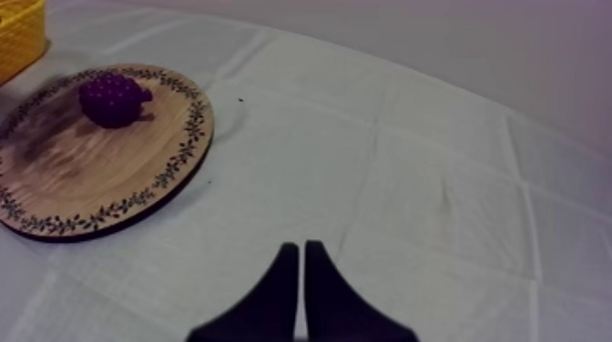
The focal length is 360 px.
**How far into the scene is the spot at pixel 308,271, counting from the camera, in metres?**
0.097 metres

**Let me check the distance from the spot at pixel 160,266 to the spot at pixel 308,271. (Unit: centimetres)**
20.4 centimetres

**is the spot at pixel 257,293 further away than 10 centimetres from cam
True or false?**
false

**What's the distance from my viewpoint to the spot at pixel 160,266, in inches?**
10.0 inches

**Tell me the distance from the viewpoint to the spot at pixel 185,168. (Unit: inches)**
12.4 inches

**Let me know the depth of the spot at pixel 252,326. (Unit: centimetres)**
6.5 centimetres

